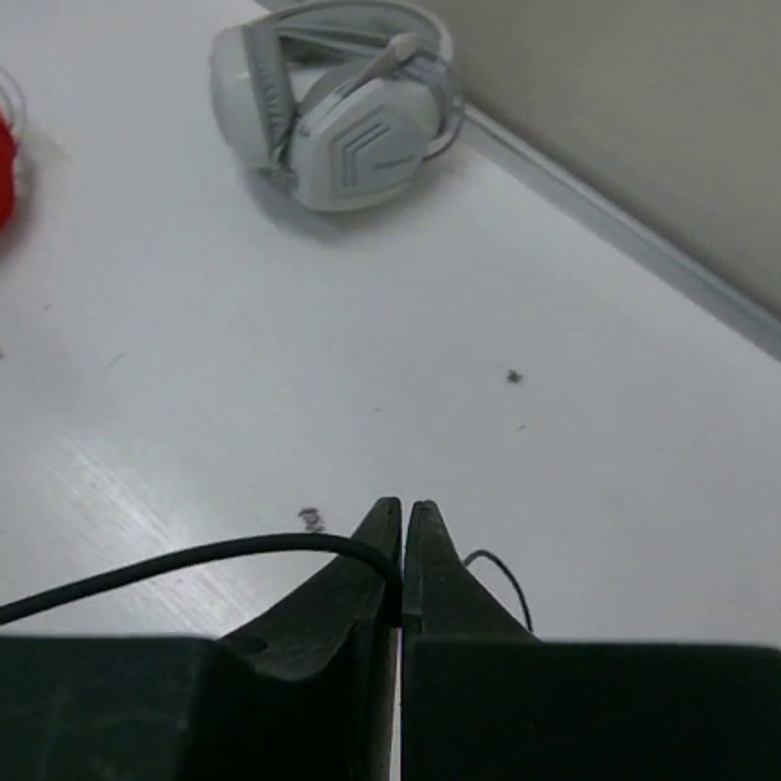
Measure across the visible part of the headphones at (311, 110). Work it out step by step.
True size ≈ 16.6 cm
Endpoints: (221, 129), (457, 80)
Apparent size = √((457 − 221)² + (129 − 80)²) = 241 px
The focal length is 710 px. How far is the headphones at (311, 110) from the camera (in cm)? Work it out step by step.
Distance from the camera = focal length × true size / apparent size = 710 × 16.6 / 241 = 48.9 cm
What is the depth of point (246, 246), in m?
0.504
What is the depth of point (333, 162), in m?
0.460
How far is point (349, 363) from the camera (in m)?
0.473
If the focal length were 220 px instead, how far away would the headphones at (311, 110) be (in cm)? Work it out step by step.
Distance from the camera = focal length × true size / apparent size = 220 × 16.6 / 241 = 15.2 cm
